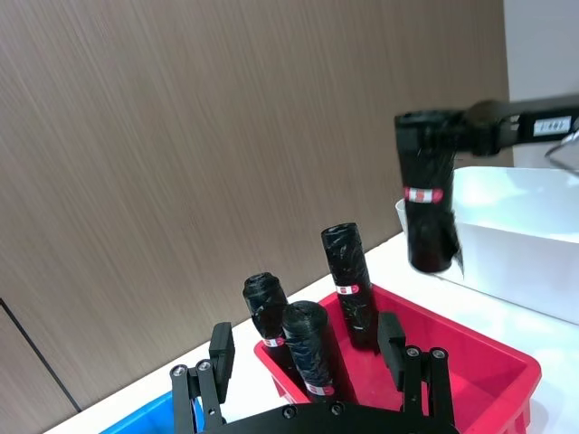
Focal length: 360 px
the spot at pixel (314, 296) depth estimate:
63.7cm
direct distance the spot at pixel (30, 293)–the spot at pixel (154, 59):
35.1cm
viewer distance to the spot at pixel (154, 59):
48.3cm
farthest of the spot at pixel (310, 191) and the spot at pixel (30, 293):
the spot at pixel (310, 191)
